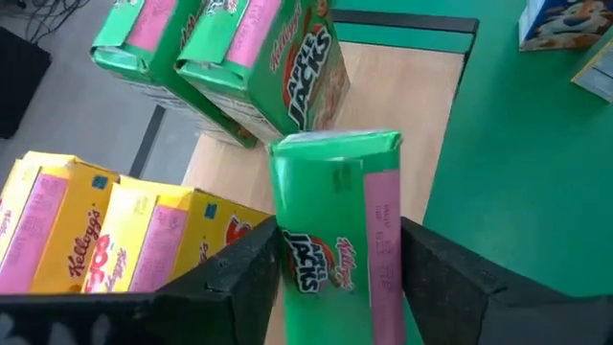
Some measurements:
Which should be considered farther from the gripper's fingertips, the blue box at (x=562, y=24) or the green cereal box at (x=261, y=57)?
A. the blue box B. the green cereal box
A
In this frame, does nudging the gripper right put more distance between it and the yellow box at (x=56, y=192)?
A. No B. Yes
B
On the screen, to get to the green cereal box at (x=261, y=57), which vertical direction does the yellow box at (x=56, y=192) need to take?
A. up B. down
A
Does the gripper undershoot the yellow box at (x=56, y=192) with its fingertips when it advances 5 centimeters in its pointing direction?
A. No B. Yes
A
